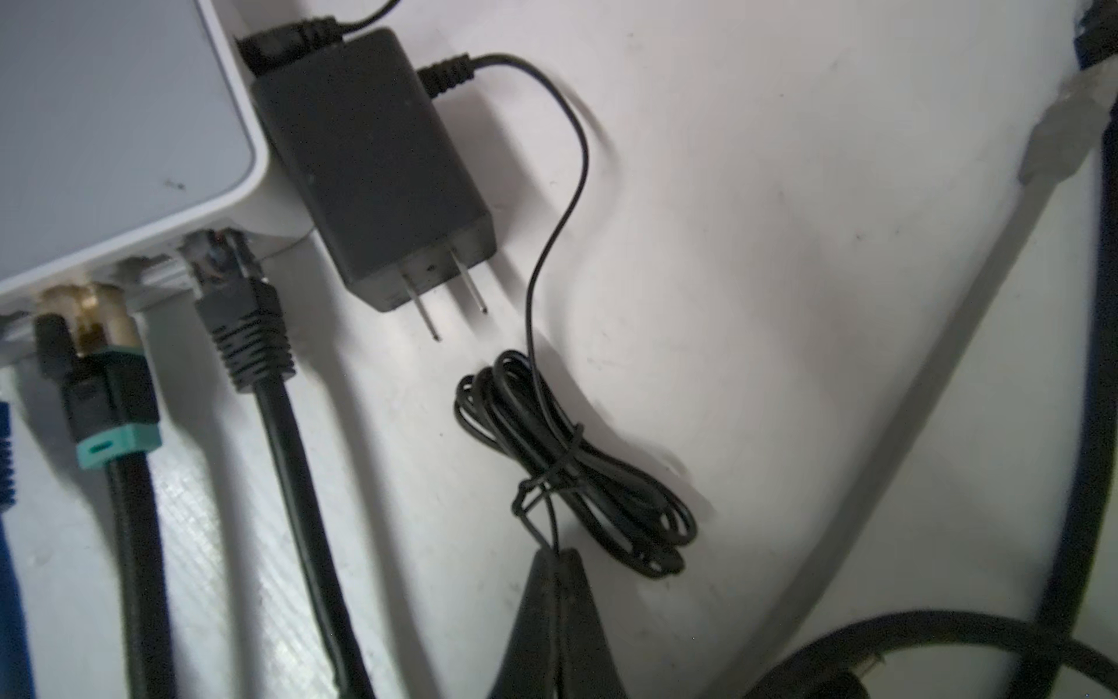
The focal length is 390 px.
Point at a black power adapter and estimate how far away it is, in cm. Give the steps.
Location: (402, 216)
Endpoints: (305, 203), (445, 131)
Apparent size = √((445 - 305)² + (203 - 131)²) = 157 px
Actual size ≈ 3.4 cm
Depth = focal length × actual size / apparent size = 390 × 3.4 / 157 = 8.4 cm
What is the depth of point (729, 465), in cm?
10.9
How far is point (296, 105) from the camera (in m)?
0.087
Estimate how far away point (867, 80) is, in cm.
13.1
